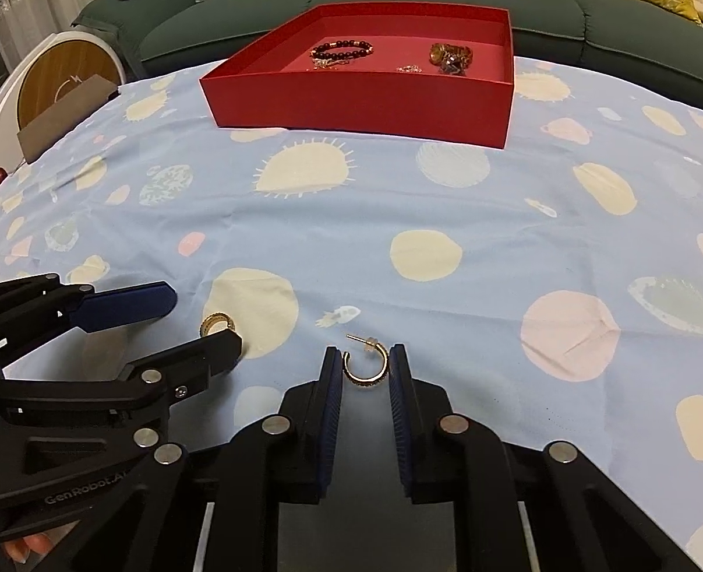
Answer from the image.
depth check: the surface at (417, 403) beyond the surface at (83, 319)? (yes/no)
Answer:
no
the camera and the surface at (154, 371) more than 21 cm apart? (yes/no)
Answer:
no
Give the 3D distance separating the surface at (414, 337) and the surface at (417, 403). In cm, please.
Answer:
approx. 5.7 cm
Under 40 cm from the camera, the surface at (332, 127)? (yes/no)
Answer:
yes
